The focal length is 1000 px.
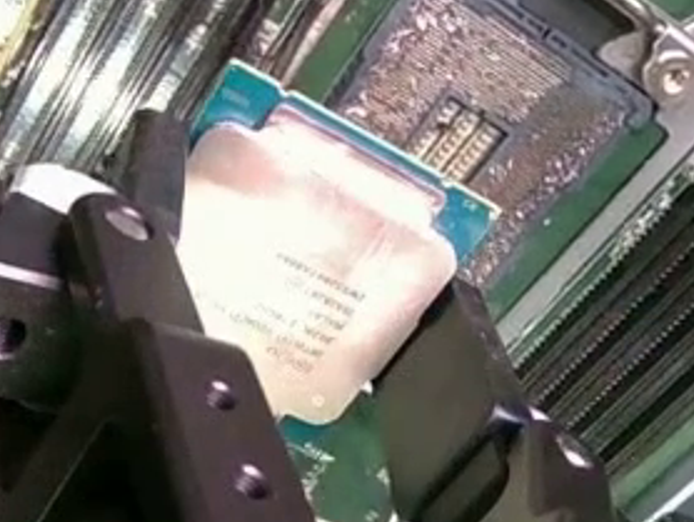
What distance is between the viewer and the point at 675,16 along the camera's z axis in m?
0.189

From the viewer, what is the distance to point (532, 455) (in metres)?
0.118

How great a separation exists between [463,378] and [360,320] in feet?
0.067

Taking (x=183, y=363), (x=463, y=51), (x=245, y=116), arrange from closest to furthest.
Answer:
(x=183, y=363) < (x=245, y=116) < (x=463, y=51)

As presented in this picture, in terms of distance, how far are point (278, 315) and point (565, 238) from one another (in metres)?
0.080

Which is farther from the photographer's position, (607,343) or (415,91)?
(607,343)

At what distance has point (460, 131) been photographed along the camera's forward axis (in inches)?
7.67

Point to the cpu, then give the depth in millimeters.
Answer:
(338,231), 143 millimeters

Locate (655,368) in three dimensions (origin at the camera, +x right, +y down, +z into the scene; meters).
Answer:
(0.066, 0.023, 0.221)

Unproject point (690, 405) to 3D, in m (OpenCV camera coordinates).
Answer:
(0.075, 0.032, 0.227)

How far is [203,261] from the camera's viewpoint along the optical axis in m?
0.142

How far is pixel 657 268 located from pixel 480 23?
0.064 metres

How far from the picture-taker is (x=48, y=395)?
0.104 metres

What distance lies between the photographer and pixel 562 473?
0.116 meters

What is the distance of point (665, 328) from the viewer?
8.54 inches

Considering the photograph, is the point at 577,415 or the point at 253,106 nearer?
the point at 253,106

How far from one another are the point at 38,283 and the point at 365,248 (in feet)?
0.186

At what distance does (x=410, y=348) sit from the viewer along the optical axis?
0.153 meters

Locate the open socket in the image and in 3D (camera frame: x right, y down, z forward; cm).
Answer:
(527, 98), at (3.3, -3.0, 19.1)
